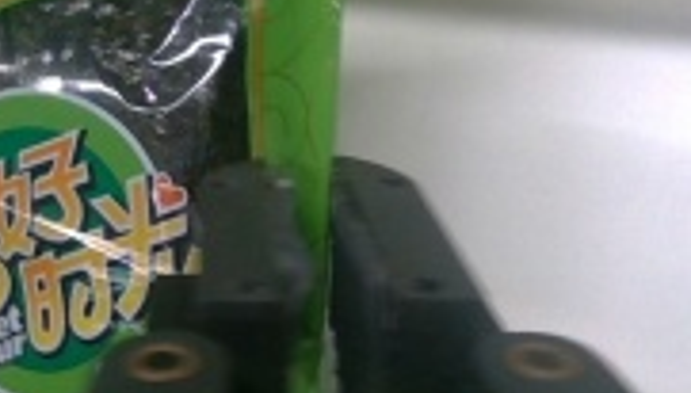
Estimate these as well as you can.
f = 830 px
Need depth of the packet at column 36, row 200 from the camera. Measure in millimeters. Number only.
119
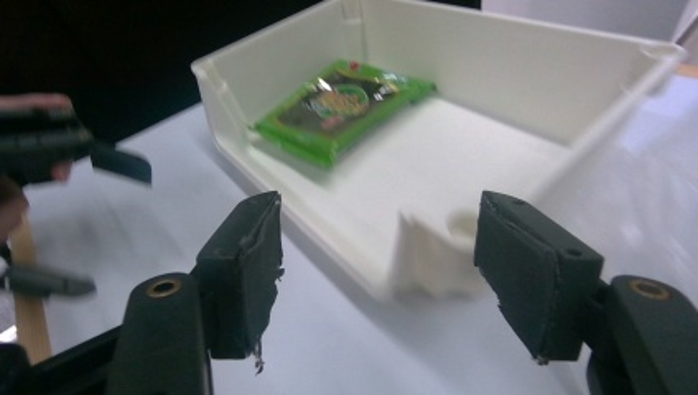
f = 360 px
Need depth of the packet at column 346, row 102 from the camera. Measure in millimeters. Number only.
333
